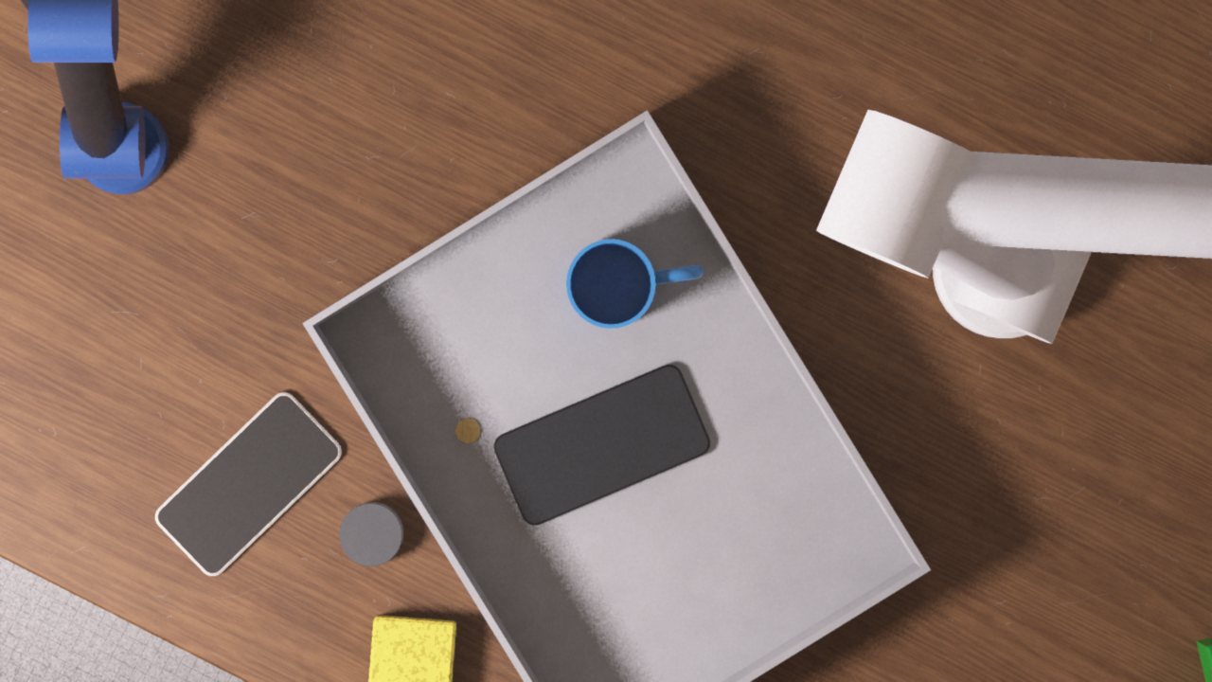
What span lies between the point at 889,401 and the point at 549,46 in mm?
371

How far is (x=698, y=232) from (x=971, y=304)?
295 millimetres

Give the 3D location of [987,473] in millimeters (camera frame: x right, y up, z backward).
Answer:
(288, -100, -3563)

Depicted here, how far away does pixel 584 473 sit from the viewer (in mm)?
3552

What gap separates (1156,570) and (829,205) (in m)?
0.59

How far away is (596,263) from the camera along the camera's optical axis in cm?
355.5

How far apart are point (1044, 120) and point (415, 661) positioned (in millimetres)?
626

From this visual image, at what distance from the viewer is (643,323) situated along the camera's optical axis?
140.15 inches

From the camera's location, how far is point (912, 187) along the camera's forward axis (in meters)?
3.07

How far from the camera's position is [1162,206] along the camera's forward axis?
3094 mm

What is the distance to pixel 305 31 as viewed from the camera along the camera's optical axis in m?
3.56

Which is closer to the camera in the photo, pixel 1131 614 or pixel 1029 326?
pixel 1029 326

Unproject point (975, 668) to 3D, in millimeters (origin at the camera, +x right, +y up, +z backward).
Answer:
(280, -248, -3564)

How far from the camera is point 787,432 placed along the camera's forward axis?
356.0cm

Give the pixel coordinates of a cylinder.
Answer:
[371,534]

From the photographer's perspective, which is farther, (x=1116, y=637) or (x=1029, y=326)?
(x=1116, y=637)

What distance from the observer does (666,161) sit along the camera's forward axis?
355.9cm

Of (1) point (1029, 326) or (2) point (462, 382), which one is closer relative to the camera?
(1) point (1029, 326)
